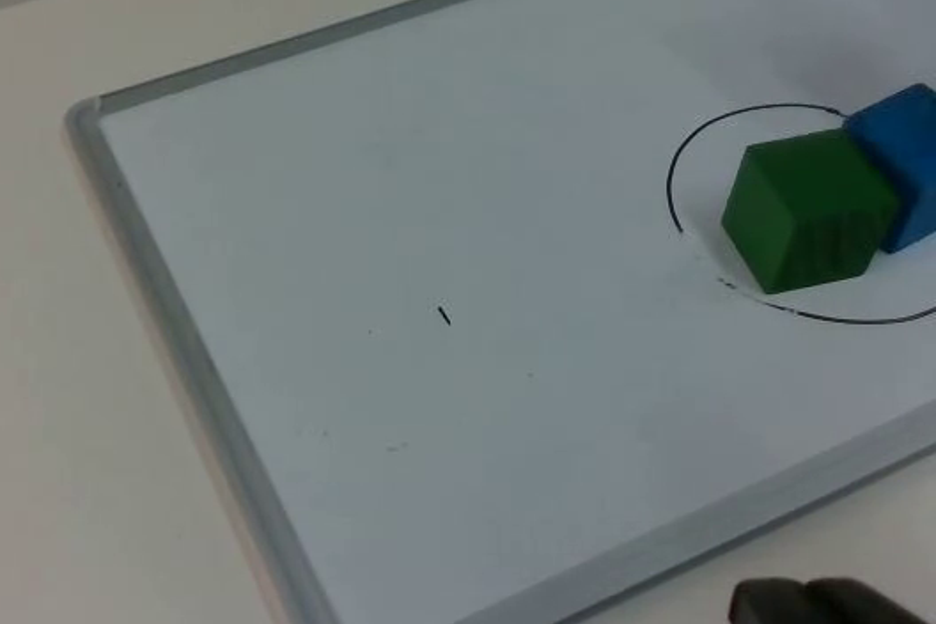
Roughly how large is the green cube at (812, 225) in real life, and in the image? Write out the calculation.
Actual span ≈ 6.8 cm
Opposite edges: (796, 138), (824, 283)
Span in the image = √((824 - 796)² + (283 - 138)²) = 148 px
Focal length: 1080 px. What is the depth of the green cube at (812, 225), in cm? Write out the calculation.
Distance from the camera = focal length · actual span / span in the image = 1080 · 6.8 / 148 = 49.6 cm
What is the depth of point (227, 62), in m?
0.644
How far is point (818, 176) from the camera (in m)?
0.490
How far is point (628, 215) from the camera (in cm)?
54.9
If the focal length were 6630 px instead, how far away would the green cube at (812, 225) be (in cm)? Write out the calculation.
Distance from the camera = focal length · actual span / span in the image = 6630 · 6.8 / 148 = 304.6 cm
